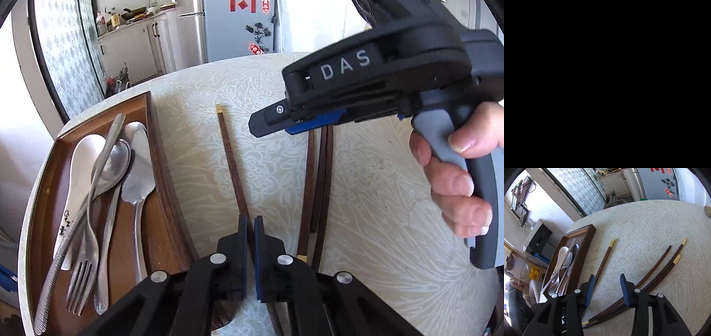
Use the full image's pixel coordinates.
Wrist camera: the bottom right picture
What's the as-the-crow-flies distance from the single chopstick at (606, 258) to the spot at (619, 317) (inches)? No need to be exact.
5 in
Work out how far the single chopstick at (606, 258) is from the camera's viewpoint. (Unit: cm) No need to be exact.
18 cm
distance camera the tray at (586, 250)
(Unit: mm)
224 mm
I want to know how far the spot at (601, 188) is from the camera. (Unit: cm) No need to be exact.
135 cm
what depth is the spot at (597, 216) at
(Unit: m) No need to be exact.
0.32 m
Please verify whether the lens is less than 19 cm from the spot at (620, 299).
yes
